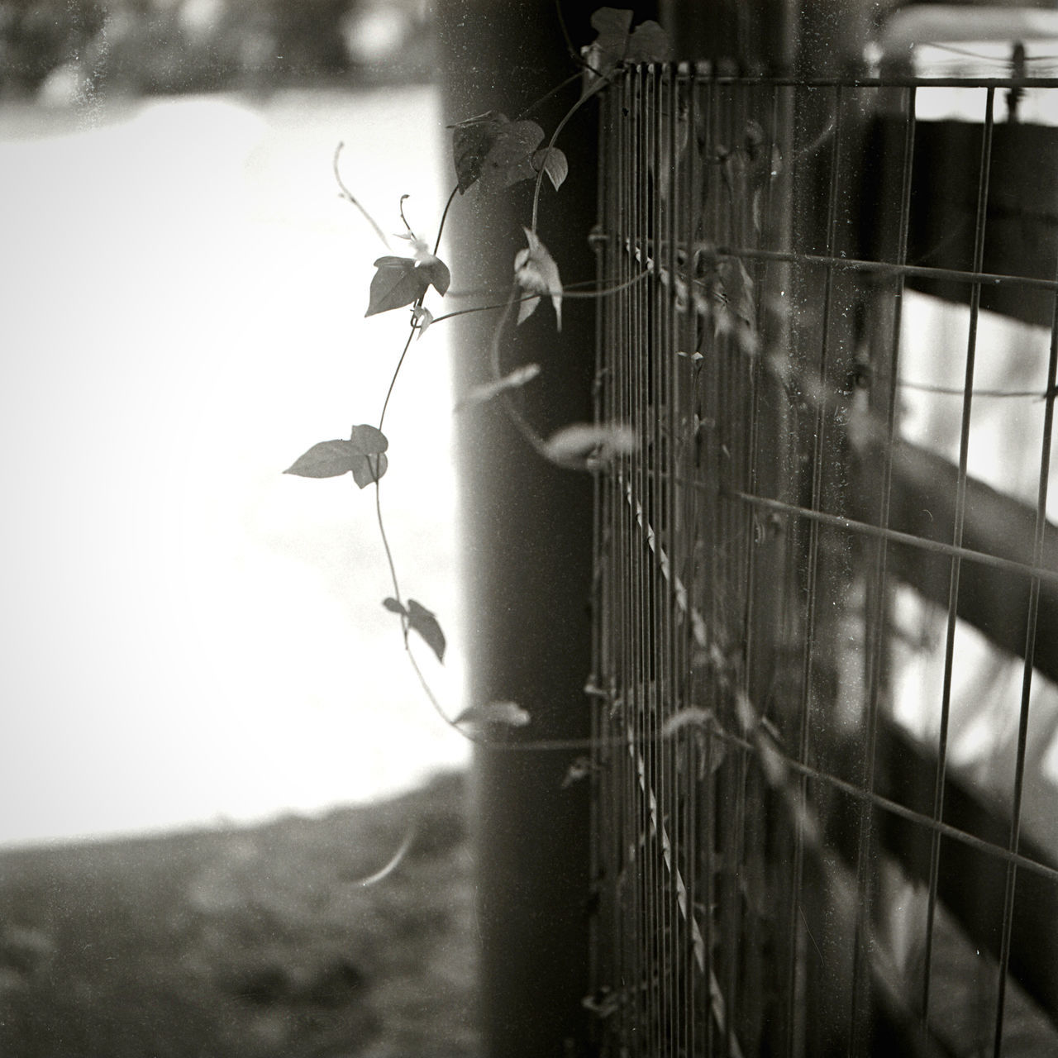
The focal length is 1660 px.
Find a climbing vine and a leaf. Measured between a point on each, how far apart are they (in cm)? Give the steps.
Climbing vine: at (533, 283), depth: about 75.8 cm
Leaf: at (346, 457), depth: about 77.3 cm
Difference across the image: about 11.8 cm
Depth difference = 77.3 - 75.8 = 1.5 cm
Straight-line distance = sqrt(difference across the image^2 + depth difference^2) = sqrt(11.8^2 + 1.5^2) = 11.9 cm
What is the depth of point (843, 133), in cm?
60.8
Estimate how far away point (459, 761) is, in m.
0.82
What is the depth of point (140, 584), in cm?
79.1
